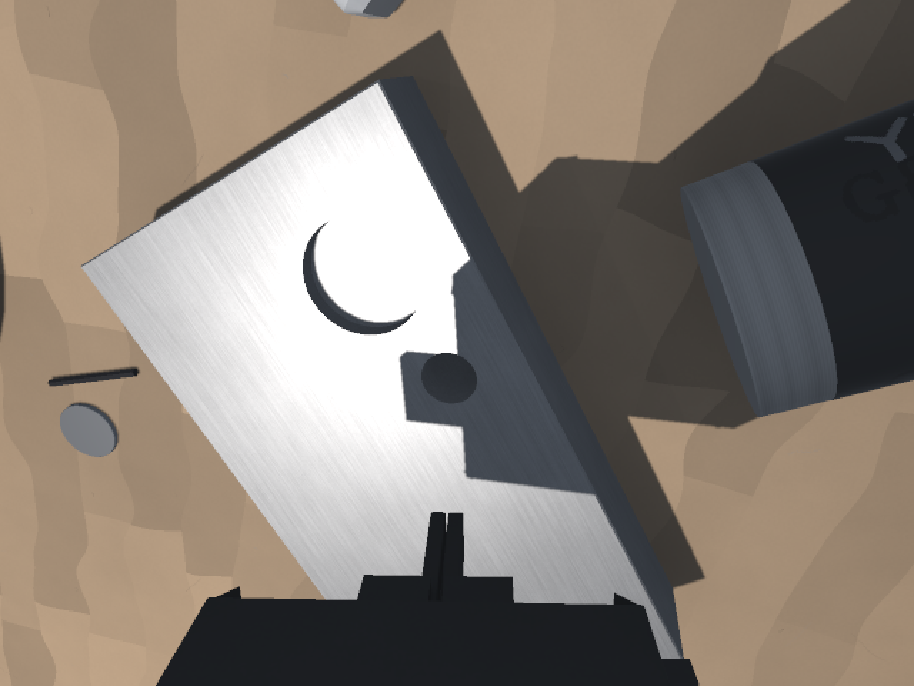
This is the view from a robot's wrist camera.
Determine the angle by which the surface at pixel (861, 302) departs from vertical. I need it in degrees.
83

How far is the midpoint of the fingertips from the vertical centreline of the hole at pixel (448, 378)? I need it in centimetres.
3

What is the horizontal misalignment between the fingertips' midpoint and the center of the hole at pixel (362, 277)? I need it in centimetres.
6

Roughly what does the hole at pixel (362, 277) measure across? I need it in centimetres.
3

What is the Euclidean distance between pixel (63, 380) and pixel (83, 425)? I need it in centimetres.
2

